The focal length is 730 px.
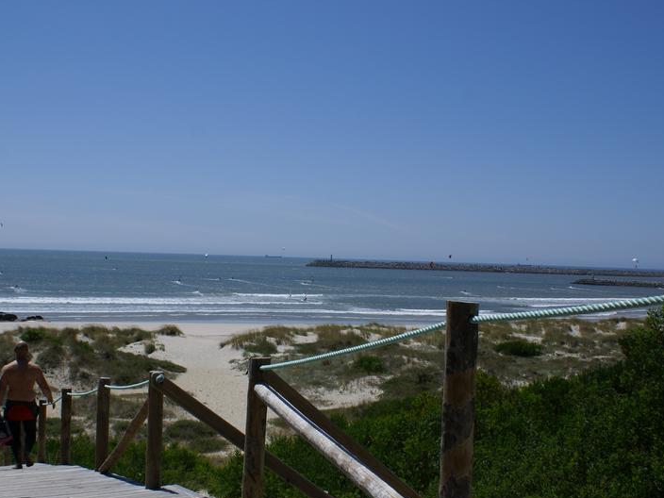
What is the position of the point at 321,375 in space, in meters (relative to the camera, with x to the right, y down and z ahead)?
(-0.36, 4.13, 23.59)

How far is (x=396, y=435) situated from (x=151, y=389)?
13.9 ft

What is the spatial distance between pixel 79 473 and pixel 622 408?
5.00 metres

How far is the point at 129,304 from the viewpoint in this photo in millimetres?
58719

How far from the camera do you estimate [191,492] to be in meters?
5.52

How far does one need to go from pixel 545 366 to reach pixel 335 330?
14.1 meters

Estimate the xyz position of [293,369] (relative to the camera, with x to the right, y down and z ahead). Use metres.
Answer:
(-1.28, 4.01, 24.16)

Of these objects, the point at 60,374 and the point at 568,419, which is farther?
the point at 60,374

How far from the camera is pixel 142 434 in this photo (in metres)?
15.1

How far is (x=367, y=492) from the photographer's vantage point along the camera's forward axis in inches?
137

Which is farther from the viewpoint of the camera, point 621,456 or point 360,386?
point 360,386

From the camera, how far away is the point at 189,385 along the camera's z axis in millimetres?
22909

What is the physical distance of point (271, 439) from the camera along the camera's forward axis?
38.9ft

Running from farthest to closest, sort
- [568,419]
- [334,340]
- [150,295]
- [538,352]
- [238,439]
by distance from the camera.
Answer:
[150,295]
[334,340]
[538,352]
[568,419]
[238,439]

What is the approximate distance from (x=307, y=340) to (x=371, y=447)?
26.9m

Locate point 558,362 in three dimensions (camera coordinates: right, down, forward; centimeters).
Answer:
(792, 399, 2558)

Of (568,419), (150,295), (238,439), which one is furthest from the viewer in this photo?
(150,295)

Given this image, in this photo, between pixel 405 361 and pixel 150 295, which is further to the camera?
pixel 150 295

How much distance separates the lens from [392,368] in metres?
24.3

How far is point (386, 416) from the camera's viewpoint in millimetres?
11419

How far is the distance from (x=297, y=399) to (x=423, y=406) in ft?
24.5

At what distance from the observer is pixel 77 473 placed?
6.89 meters

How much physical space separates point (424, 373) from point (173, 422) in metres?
8.61
